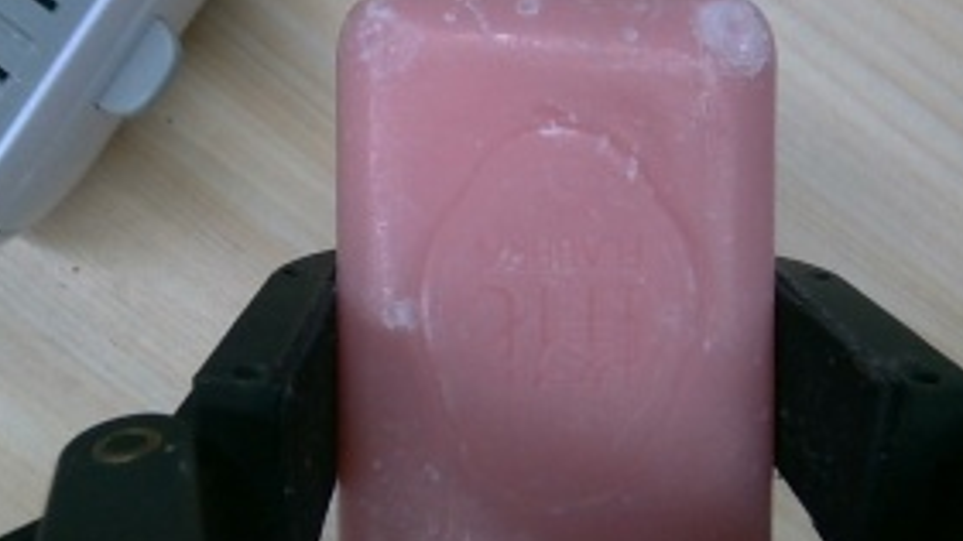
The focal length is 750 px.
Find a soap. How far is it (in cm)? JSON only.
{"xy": [556, 114], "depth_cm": 8.2}
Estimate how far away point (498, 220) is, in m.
0.083
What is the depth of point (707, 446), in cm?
8.4
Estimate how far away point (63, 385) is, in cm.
18.3
